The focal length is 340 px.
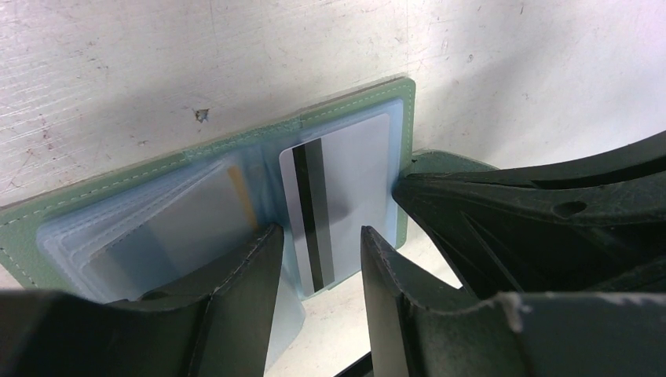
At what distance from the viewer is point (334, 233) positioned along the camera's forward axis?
0.17 m

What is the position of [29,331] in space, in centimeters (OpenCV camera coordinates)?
(-2.8, 1.3, 3.1)

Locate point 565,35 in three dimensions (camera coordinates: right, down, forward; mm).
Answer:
(142, -95, 203)

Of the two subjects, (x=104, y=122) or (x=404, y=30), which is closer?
(x=104, y=122)

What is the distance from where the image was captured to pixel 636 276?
101 millimetres

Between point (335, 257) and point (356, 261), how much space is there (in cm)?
1.7

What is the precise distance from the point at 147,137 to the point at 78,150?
19mm

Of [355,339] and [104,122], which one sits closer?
[104,122]

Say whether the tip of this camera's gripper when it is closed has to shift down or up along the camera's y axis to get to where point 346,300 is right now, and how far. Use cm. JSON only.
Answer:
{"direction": "down", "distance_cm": 5.1}

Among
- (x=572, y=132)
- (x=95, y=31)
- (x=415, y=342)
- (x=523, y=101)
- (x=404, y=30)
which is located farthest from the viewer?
(x=572, y=132)

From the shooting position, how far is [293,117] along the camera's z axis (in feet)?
0.43

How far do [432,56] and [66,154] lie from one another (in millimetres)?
145

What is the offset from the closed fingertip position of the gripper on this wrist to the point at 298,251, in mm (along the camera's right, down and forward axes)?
(-11, 11, 11)

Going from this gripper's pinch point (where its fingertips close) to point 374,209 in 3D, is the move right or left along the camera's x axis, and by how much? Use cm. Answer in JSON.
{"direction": "right", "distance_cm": 2.7}

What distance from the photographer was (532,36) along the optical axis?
18.6cm

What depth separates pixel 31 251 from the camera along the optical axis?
0.340ft

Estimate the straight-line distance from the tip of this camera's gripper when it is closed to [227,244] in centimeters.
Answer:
3.9

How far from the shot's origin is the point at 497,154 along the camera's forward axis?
22.6cm

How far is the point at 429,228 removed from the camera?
0.16 metres

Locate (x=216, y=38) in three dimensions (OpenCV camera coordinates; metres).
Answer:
(-0.035, -0.048, 0.104)

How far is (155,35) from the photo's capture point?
0.10 m

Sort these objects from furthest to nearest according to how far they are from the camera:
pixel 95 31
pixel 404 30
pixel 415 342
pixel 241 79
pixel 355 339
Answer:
pixel 355 339
pixel 404 30
pixel 241 79
pixel 95 31
pixel 415 342

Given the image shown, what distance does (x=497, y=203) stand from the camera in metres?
0.13

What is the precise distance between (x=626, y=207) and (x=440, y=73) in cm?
9.5

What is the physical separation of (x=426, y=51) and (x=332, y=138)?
5.9 centimetres

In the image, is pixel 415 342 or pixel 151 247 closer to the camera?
pixel 415 342

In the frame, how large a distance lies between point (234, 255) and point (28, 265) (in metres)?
0.07
